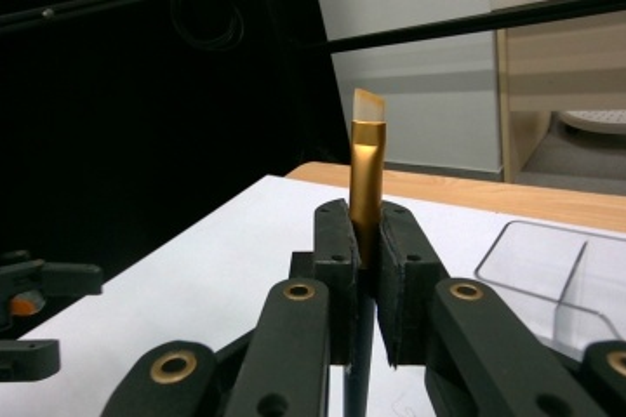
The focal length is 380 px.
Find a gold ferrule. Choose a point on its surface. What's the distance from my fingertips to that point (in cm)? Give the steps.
Where the fingertips would meet: pixel (355, 230), depth ≈ 11.2 cm
Gold ferrule: pixel (369, 131), depth ≈ 8.9 cm
Forward = object depth - fingertip depth = 8.9 - 11.2 = -2.3 cm
Right of the fingertips ≈ 0.1 cm
Down from the fingertips ≈ -2.5 cm
Distance = sqrt(forward^2 + right^2 + down^2) = sqrt((-2.3)^2 + 0.1^2 + (-2.5)^2) = 3.4 cm
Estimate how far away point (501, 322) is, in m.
0.061
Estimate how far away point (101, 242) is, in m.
1.210
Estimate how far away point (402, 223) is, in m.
0.095
